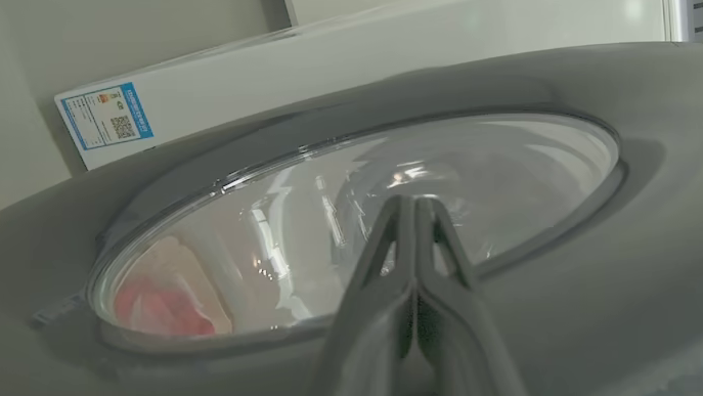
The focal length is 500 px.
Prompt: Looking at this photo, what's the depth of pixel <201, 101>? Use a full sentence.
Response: Measured from the camera, pixel <201, 101> is 530 mm away.

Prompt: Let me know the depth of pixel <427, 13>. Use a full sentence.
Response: Seen from the camera, pixel <427, 13> lies at a depth of 450 mm.

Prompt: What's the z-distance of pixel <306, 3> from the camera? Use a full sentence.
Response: From the lens, pixel <306, 3> is about 744 mm away.

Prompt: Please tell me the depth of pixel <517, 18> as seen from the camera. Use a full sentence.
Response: The distance between the lens and pixel <517, 18> is 431 mm.

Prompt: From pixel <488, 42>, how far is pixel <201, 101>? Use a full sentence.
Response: The vector from pixel <488, 42> to pixel <201, 101> has a length of 295 mm.

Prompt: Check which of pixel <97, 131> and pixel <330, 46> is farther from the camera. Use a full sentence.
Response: Comparing pixel <330, 46> and pixel <97, 131>, the more distant object is pixel <97, 131>.

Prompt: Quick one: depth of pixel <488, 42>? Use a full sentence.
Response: The camera's distance to pixel <488, 42> comes out to 446 mm.

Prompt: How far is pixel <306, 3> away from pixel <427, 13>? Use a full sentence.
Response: The distance separating pixel <306, 3> and pixel <427, 13> is roughly 346 mm.

